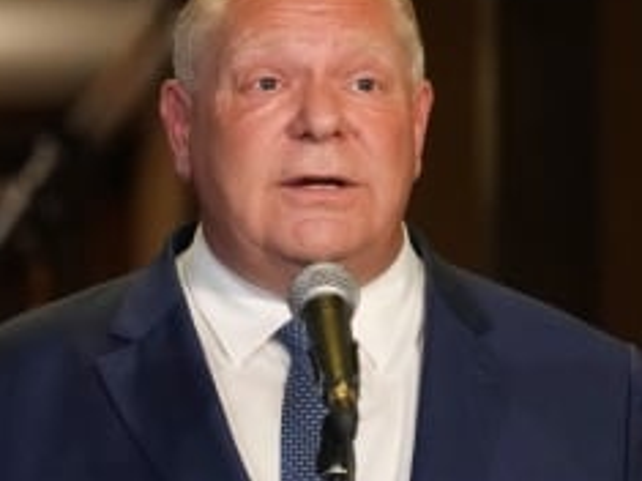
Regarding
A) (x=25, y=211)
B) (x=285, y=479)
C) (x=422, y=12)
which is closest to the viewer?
(x=285, y=479)

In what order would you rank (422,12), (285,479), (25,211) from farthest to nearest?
(25,211)
(422,12)
(285,479)

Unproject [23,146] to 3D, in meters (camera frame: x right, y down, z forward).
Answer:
(-1.88, -0.59, 22.87)

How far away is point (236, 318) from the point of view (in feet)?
9.16

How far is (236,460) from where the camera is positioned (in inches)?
106

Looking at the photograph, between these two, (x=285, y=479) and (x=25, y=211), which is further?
(x=25, y=211)

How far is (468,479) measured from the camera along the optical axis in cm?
271

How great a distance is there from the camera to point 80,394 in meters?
2.79

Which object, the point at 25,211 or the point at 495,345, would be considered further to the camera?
the point at 25,211

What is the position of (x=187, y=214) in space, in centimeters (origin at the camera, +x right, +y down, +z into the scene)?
(-58, -11, 1576)

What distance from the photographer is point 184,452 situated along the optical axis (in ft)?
8.92

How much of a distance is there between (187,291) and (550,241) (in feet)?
26.6

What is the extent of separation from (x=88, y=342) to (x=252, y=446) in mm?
163

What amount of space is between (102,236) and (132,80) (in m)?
3.99

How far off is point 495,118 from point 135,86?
8087 millimetres

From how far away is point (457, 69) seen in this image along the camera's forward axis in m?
15.7

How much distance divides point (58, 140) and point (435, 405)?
19.5 m

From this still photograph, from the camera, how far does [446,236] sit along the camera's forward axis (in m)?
15.9

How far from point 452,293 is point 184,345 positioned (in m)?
0.22

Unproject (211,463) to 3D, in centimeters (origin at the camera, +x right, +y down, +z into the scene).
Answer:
(-8, 17, 270)

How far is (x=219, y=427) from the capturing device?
8.94 ft

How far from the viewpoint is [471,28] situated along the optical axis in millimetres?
15770
